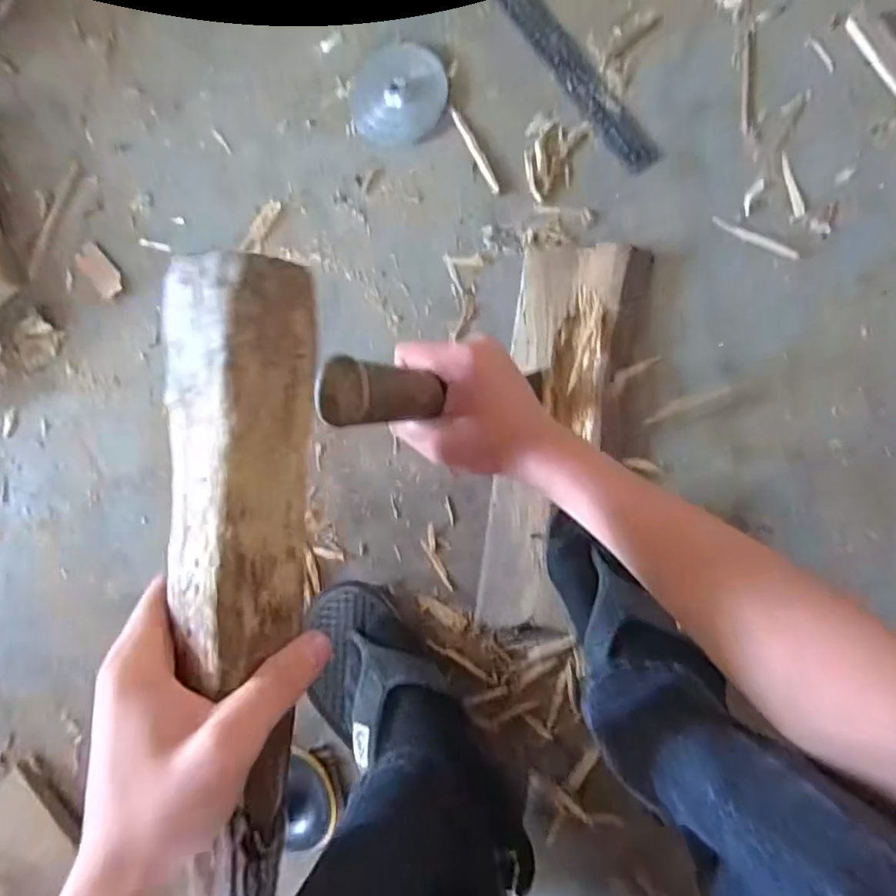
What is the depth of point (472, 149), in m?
0.524
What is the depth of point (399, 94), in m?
0.535
